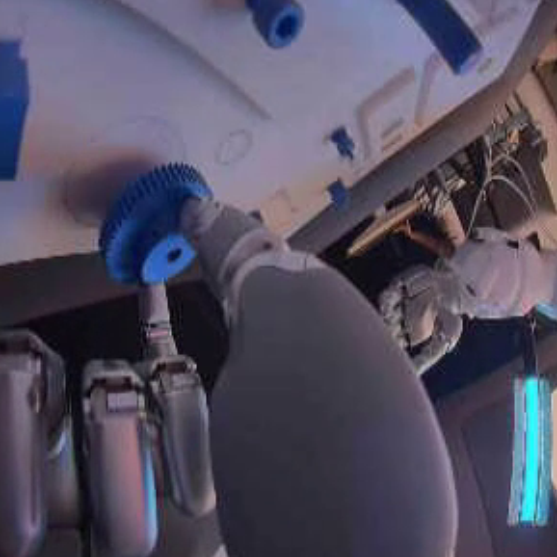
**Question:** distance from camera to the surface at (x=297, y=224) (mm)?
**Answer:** 377

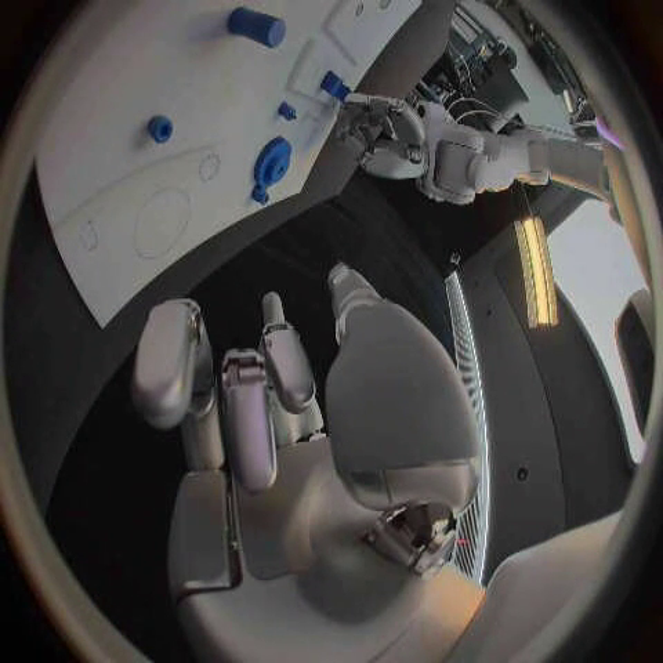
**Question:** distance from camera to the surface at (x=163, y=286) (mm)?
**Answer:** 184

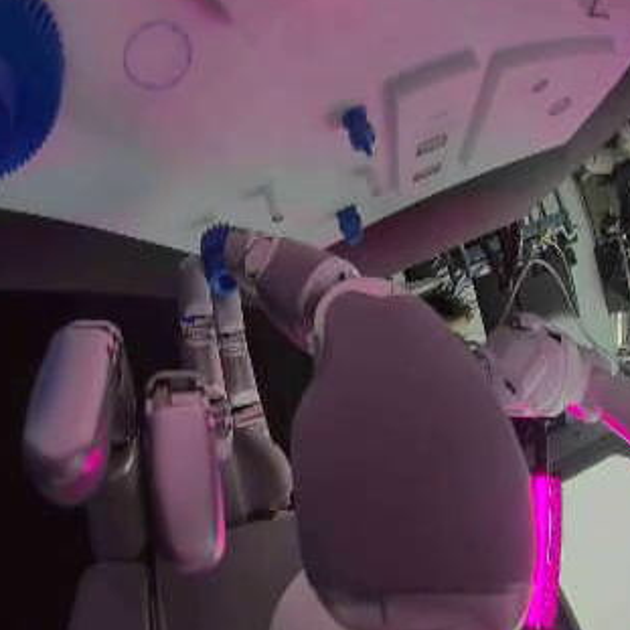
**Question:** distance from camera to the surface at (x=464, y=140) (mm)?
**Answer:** 182

